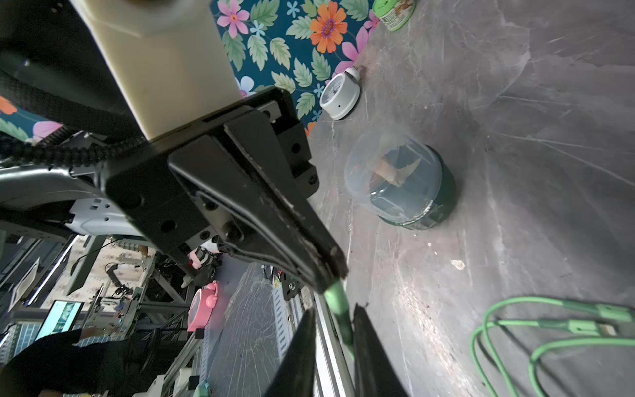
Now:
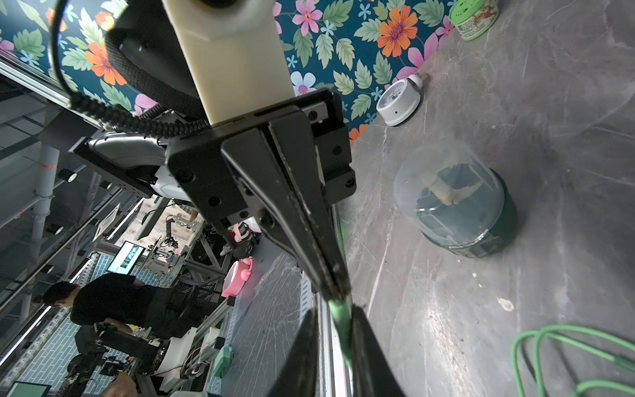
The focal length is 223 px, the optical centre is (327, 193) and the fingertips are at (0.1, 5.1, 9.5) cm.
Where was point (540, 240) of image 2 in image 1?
[476, 201]
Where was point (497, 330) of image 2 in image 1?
[454, 289]
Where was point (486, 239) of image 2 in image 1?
[432, 209]
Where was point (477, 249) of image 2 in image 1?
[427, 221]
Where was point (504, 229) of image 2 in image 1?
[446, 197]
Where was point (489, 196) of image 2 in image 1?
[429, 170]
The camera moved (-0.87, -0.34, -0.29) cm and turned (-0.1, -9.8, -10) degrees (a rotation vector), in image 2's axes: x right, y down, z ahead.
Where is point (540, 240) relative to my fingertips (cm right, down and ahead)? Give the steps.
Match in image 1: (476, 201)
Lens distortion: small
With the camera's turn undone = (476, 201) rotated by (0.1, 9.8, 10) degrees = (534, 235)
Shift in x = 534 − 540 = -6 px, too small to triangulate
Depth ≈ 21.2 cm
Right of the camera ≈ 20.2 cm
Down from the camera ≈ 4.2 cm
From the fingertips = (right, down, depth) − fingertips = (20.2, 4.2, 21.2) − (0.1, 5.1, 9.5) = (20.1, -0.9, 11.7) cm
Would the fingertips close on that exact spot? no
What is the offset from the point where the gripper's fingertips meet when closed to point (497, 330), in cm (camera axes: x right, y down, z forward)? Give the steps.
Match in image 1: (454, 289)
Lens distortion: small
With the camera's turn undone = (454, 289) rotated by (0.1, 9.8, 10) degrees = (488, 326)
Shift in x = 488 − 497 = -9 px, too small to triangulate
Depth ≈ 20.7 cm
Right of the camera ≈ 15.7 cm
Down from the camera ≈ 11.9 cm
From the fingertips = (right, down, depth) − fingertips = (15.7, 11.9, 20.7) − (0.1, 5.1, 9.5) = (15.6, 6.8, 11.2) cm
Would the fingertips close on that exact spot? no
